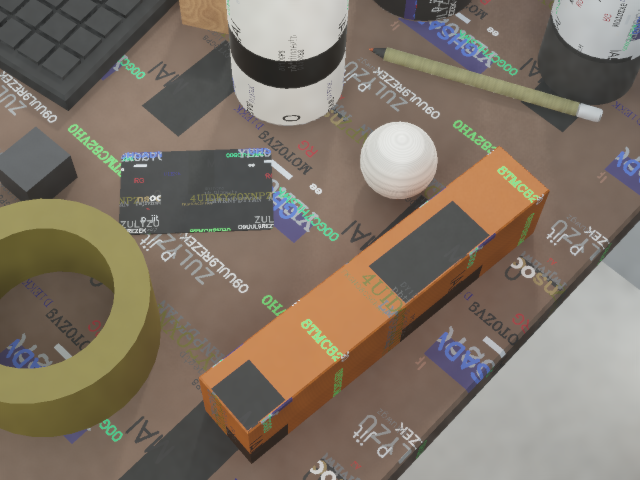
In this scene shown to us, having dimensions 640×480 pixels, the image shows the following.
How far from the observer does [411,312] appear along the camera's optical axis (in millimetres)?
551

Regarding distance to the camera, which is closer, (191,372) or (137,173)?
(191,372)

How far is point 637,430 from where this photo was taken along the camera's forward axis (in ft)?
4.61

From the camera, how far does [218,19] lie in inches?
26.17

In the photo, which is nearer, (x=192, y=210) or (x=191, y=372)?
(x=191, y=372)

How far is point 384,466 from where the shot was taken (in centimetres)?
54.5

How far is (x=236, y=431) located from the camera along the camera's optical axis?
20.58 inches

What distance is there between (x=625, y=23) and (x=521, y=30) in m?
0.10

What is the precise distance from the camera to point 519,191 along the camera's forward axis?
0.57 metres

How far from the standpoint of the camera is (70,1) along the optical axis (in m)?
0.66

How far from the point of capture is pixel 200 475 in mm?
541

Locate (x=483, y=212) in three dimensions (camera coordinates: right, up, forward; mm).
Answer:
(84, 14, 563)

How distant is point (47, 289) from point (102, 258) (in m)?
0.06

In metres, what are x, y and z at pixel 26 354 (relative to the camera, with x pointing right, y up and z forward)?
(-0.153, -0.060, 0.570)

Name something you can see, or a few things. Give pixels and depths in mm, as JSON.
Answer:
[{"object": "block", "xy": [36, 167], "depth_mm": 599}, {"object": "card", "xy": [196, 191], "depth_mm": 619}]

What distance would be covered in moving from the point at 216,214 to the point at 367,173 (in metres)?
0.09

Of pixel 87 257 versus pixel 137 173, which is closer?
pixel 87 257

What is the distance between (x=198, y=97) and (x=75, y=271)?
132 millimetres
